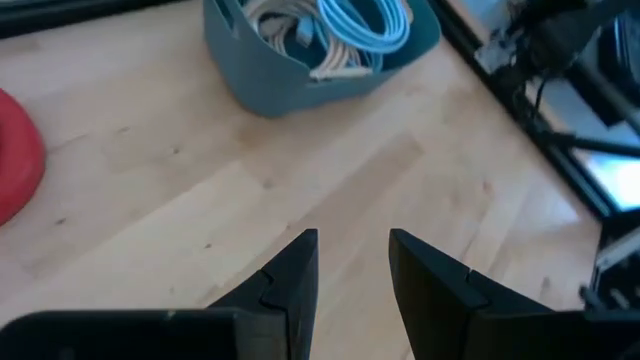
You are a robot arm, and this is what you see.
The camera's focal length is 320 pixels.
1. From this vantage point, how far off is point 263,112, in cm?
37.5
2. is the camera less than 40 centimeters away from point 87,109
yes
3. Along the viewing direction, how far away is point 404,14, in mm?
410
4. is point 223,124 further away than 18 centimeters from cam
yes
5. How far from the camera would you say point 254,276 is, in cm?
7.1
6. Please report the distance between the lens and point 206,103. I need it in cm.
36.4
